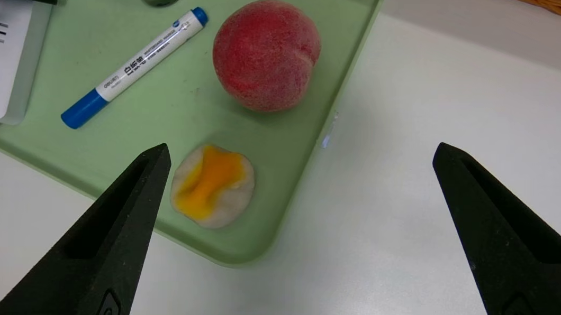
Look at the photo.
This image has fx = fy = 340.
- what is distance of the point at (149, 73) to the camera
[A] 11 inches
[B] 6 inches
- [A]
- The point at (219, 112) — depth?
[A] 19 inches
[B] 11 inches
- [B]
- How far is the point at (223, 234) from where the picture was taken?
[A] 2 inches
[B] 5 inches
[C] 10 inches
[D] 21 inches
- [C]
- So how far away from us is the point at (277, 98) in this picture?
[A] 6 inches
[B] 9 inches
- [B]
